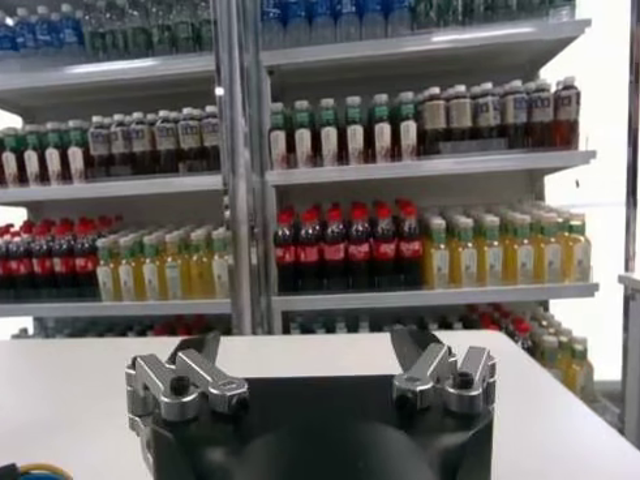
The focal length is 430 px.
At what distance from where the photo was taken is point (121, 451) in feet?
1.340

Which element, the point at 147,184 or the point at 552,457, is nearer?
the point at 552,457

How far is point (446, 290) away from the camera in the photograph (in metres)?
1.184

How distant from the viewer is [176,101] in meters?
1.439

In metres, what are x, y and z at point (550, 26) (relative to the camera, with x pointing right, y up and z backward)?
(0.596, 0.551, -1.150)

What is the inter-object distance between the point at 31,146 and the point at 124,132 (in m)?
0.304

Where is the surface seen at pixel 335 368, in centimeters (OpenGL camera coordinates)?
(2.0, -17.2, -57.9)

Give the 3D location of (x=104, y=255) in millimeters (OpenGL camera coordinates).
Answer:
(-647, -45, -1262)

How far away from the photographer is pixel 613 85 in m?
1.529

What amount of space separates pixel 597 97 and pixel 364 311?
1093mm

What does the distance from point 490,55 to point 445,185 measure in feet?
1.347

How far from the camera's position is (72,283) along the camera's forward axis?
1.283 meters

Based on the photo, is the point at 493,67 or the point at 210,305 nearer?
the point at 210,305

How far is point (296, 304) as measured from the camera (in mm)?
1209

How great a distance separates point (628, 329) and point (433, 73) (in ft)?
2.944

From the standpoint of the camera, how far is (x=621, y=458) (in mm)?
387

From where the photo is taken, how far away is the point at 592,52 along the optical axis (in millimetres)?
1516

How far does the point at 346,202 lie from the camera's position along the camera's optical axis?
1484 millimetres

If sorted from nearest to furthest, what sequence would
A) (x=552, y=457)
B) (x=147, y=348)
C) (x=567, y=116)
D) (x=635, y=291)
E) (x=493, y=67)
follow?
(x=552, y=457) → (x=147, y=348) → (x=635, y=291) → (x=567, y=116) → (x=493, y=67)

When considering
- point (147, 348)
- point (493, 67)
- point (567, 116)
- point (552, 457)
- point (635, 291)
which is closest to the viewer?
point (552, 457)

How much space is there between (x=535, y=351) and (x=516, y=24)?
87.0 cm

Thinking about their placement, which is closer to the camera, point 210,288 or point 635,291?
point 635,291

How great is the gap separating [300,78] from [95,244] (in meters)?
0.807
